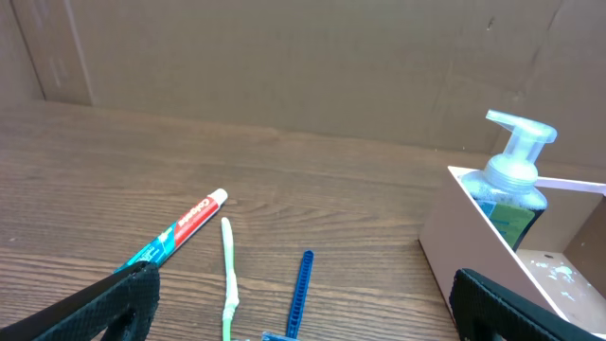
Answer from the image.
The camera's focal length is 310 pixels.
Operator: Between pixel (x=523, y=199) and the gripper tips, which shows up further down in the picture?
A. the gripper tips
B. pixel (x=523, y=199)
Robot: A.
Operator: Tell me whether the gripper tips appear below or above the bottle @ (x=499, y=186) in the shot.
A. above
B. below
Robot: B.
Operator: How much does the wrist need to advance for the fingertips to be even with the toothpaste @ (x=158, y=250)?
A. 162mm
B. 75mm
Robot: A.
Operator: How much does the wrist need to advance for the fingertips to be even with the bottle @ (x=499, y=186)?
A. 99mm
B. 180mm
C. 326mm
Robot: B.
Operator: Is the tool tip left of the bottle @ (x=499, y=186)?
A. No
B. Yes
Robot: B.
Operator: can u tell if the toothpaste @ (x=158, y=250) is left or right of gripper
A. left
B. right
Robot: A.
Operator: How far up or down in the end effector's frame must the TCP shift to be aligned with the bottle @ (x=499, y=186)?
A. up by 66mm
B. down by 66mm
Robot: B.
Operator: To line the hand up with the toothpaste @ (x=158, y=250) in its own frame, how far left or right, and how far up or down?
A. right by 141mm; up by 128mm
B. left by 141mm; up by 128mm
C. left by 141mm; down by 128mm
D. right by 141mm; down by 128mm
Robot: C.
